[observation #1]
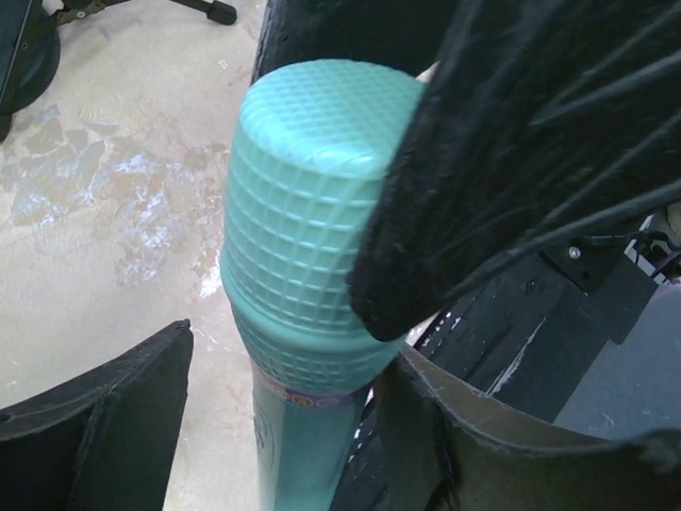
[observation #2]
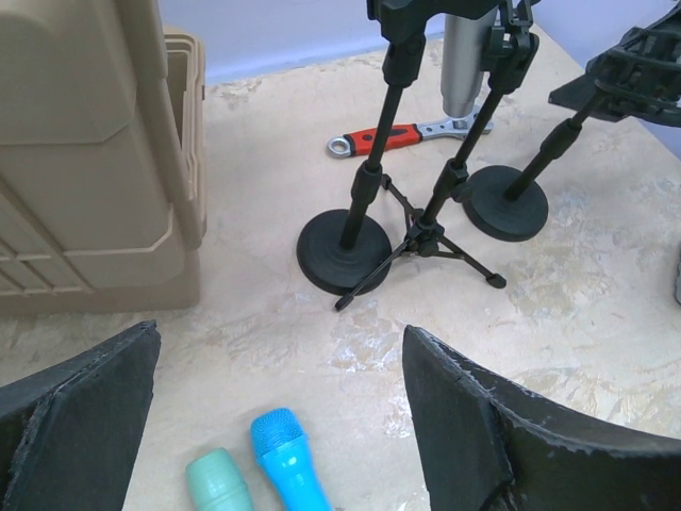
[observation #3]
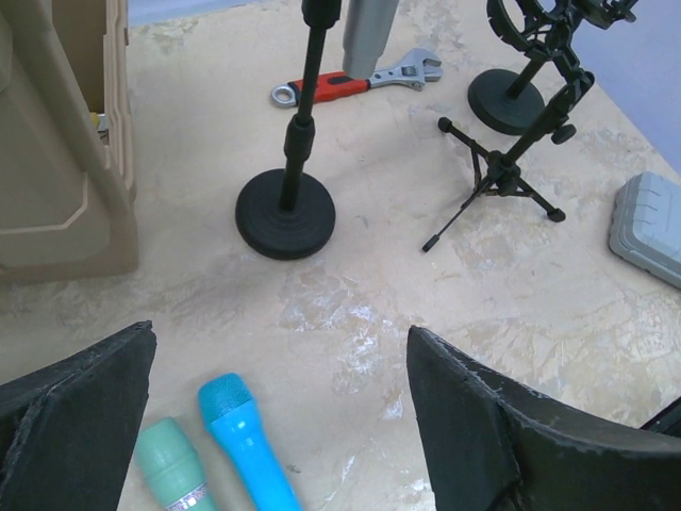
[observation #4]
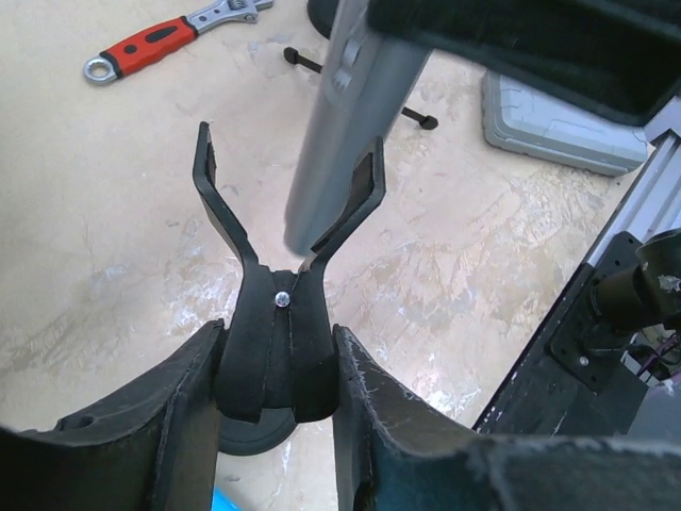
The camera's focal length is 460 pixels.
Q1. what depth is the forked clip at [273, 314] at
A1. 12.6 cm.

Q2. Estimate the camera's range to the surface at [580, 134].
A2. 55.9 cm from the camera.

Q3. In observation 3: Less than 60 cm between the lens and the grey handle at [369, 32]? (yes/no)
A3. yes

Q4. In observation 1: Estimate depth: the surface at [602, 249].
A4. 38.2 cm.

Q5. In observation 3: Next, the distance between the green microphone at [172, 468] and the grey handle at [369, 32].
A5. I get 34.7 cm.

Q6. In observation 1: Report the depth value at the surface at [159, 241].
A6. It's roughly 31.3 cm from the lens.

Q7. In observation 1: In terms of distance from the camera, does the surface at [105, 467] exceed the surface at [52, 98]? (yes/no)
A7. no

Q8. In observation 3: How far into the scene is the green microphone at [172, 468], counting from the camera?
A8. Its depth is about 34.3 cm.

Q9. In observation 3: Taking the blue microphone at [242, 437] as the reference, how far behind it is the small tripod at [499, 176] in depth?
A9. Estimated 15.8 cm.

